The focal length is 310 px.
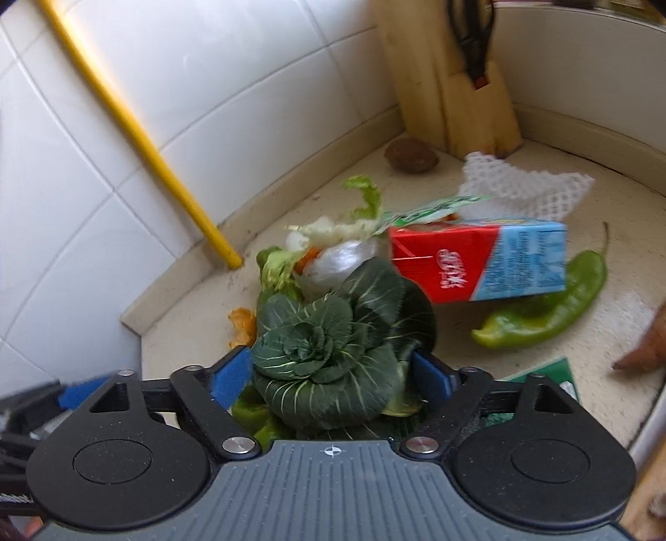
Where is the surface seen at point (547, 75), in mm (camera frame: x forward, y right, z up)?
(213, 228, 226)

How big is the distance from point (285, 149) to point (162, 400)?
0.353 m

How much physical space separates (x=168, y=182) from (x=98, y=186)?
0.297 feet

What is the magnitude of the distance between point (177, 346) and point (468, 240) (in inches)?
12.87

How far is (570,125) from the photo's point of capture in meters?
0.227

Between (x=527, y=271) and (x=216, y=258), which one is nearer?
(x=527, y=271)

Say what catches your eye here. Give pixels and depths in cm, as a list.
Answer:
- bok choy (333, 337): 12.5 cm

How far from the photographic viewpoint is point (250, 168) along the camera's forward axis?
0.355 m

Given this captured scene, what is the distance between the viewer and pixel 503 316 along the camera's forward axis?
0.531 ft

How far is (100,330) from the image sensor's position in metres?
0.349

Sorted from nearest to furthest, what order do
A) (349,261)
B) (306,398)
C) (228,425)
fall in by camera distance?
(228,425), (306,398), (349,261)

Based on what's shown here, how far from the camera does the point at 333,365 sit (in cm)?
11.7

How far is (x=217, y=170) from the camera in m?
0.336

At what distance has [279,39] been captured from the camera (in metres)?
0.280

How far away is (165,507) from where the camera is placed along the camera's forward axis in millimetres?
36

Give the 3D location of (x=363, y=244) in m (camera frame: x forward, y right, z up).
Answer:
(0.210, 0.020, 0.029)

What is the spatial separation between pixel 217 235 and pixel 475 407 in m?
0.344

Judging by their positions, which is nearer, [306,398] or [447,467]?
[447,467]
